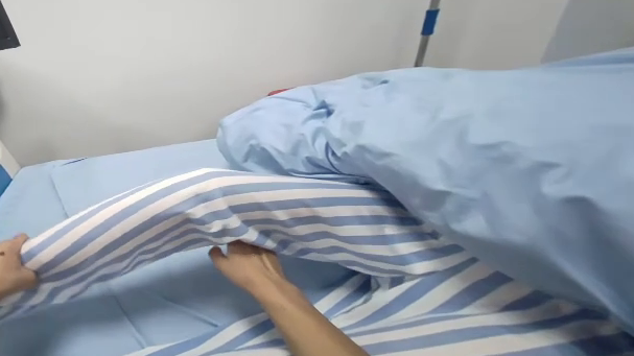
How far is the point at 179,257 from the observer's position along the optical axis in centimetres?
58.8

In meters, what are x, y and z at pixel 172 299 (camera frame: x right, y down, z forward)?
(-0.214, 0.265, 0.521)

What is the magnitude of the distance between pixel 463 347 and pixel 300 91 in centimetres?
53.7

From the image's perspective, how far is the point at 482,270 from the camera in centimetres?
54.2

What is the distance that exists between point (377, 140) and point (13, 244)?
1.637 feet

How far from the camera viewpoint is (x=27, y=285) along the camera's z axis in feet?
1.022

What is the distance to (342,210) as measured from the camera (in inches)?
19.82

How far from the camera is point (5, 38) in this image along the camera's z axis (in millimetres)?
818

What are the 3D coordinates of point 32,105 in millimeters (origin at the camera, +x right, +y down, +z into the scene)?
(-1286, -445, 1162)

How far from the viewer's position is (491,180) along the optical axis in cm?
44.5

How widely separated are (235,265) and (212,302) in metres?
0.159

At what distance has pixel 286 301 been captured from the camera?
40.6 cm

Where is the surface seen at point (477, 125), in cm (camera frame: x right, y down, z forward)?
(14.8, -7.7, 46.4)

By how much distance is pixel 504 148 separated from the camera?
432 millimetres

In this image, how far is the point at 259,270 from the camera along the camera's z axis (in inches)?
17.11
